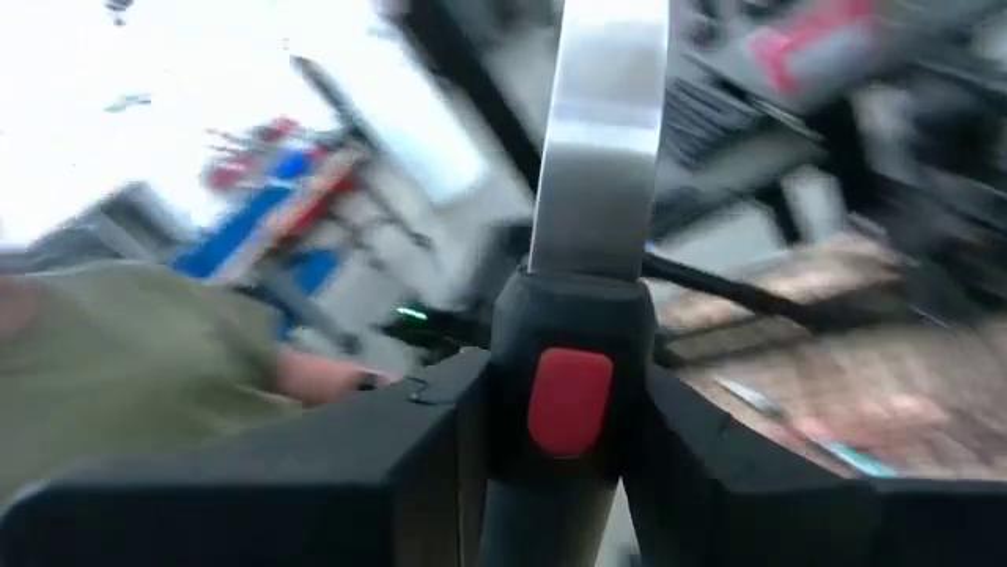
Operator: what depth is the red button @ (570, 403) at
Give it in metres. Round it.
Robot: 0.08 metres
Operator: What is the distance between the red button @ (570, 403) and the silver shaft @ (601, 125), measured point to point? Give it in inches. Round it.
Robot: 2 inches
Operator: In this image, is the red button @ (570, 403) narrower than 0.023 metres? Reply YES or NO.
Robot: YES
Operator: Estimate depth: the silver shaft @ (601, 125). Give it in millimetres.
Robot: 91 millimetres
